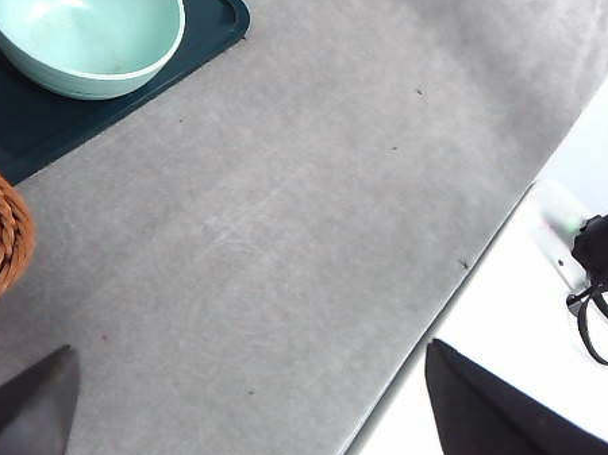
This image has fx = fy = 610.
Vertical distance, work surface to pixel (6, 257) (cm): 6.3
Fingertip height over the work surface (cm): 23.5
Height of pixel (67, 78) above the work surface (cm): 4.4
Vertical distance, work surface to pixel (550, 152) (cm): 0.0
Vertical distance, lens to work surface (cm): 34.9
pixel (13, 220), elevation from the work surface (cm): 6.3
